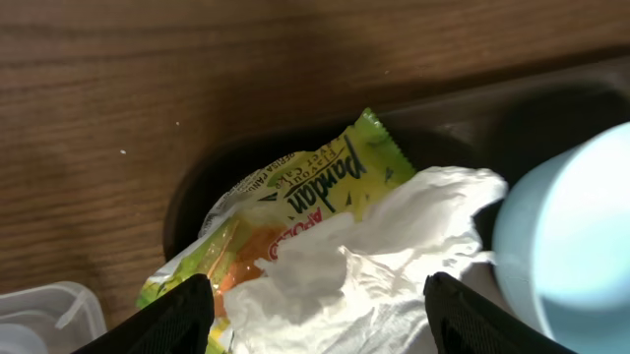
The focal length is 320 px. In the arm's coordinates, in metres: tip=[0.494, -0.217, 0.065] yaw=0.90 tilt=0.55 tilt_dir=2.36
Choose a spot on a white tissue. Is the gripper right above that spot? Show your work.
White tissue: at (336, 303)
Going straight down, the gripper lands at: (309, 270)
Offset right in the image ≈ 0.011 m
Offset up in the image ≈ -0.013 m
Image right, in the arm's axes = (cos(yaw), sin(yaw)) = (cos(0.90), sin(0.90)) = (0.622, 0.783)
Image up, in the arm's axes = (-sin(yaw), cos(yaw)) = (-0.783, 0.622)
Move = offset right × image right + offset up × image up = 0.011 × (0.622, 0.783) + (-0.013) × (-0.783, 0.622) = (0.017, 0.001) m
Target = tip + move = (0.494, -0.217) + (0.017, 0.001) = (0.511, -0.216) m
Length of the move = √(0.017² + 0.001²) = 0.017 m
Lined up (within 0.02 m)? 0.017 < 0.02, so yes
